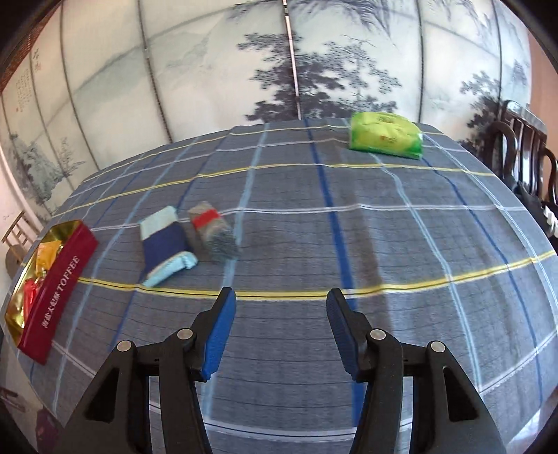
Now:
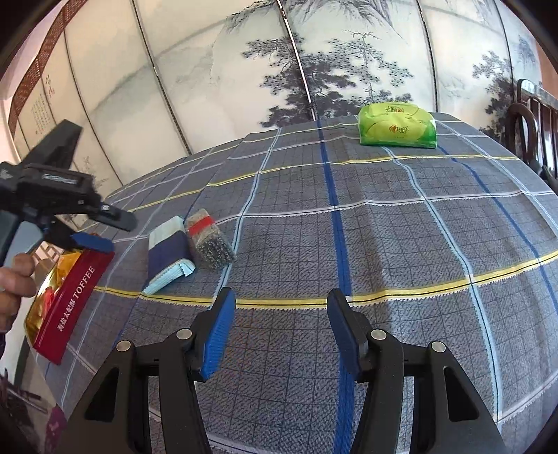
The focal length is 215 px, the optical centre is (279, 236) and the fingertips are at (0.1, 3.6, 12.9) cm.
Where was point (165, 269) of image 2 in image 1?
[166, 261]
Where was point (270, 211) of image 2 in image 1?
[269, 208]
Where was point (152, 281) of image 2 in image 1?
[152, 274]
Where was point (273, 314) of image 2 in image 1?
[285, 305]
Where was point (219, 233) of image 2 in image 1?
[227, 227]
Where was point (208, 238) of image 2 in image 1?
[216, 231]
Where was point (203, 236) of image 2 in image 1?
[210, 229]
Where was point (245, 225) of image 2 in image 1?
[246, 220]
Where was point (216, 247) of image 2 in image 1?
[224, 241]
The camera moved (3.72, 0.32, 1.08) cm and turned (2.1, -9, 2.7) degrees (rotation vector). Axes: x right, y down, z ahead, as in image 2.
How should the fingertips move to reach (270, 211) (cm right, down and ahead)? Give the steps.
In image 1: (269, 208)
Lens distortion: small
Corrected for the turn = (269, 208) rotated by (-2.1, 9, -2.7) degrees = (302, 216)
Disparity in x = 302 - 270 = 32 px
Pixels from centre = 302 - 279 = 23 px
Depth = (focal length * move right - pixels from centre * move ahead) / disparity = (215 * 3.72 - 23 * 1.08) / 32 = (799.8 - 24.84) / 32 = 774.96 / 32 = 24.2 cm
Right of the camera = (x - centre x) * depth / focal length = (270 - 279) * 24.2 / 215 = -1.0 cm
Down from the camera = (y - centre y) * depth / focal length = (211 - 236) * 24.2 / 215 = -2.8 cm
Offset = (right, down, depth) - fingertips = (-1.0, -2.8, 24.2) - (0.1, 3.6, 12.9) = (-1.1, -6.4, 11.3) cm
Would the fingertips close on that exact spot? no
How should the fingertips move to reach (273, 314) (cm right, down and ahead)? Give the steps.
In image 1: (285, 305)
Lens distortion: small
Corrected for the turn = (285, 305) rotated by (-2.1, 9, -2.7) degrees = (323, 314)
Disparity in x = 323 - 273 = 50 px
Pixels from centre = 323 - 279 = 44 px
Depth = (focal length * move right - pixels from centre * move ahead) / disparity = (215 * 3.72 - 44 * 1.08) / 50 = (799.8 - 47.52) / 50 = 752.28 / 50 = 15.0 cm
Right of the camera ~ -0.4 cm
Down from the camera ~ 5.7 cm
Offset = (right, down, depth) - fingertips = (-0.4, 5.7, 15.0) - (0.1, 3.6, 12.9) = (-0.5, 2.1, 2.1) cm
Would the fingertips close on that exact spot? no
